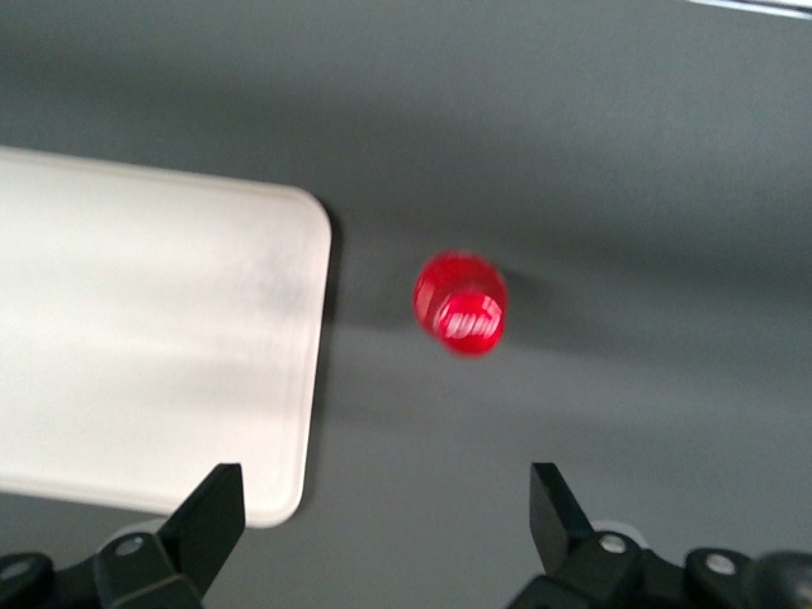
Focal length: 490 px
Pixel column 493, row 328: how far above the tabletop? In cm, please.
18.1 centimeters.
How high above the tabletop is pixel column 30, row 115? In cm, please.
0.0 centimeters.
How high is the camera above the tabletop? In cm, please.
37.4 centimeters.
